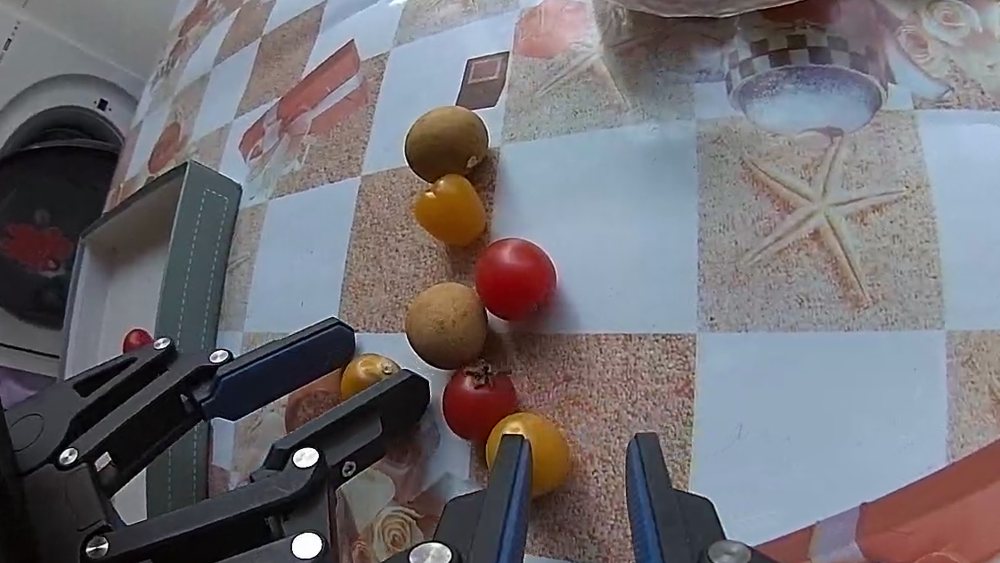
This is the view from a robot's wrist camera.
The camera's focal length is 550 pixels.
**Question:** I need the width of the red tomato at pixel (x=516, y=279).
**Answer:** 2 cm

